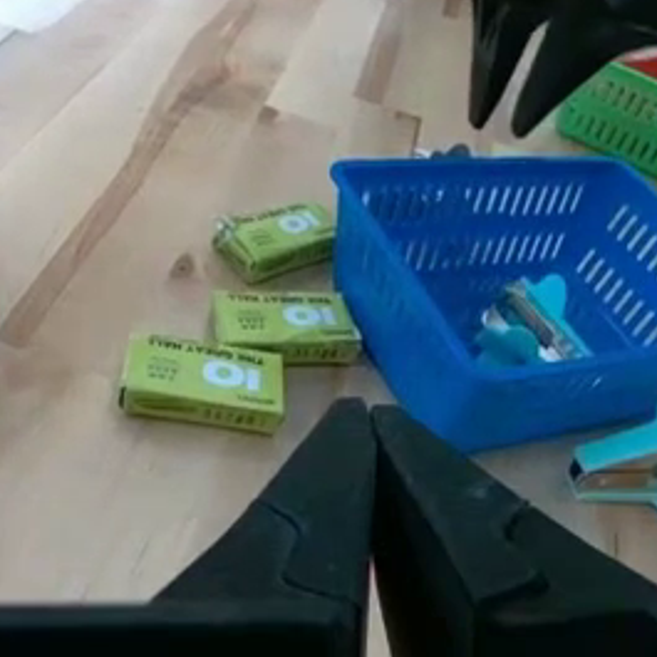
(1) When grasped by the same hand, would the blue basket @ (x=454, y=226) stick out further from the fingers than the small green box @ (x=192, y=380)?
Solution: yes
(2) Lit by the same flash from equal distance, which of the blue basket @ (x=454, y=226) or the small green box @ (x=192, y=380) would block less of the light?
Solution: the small green box
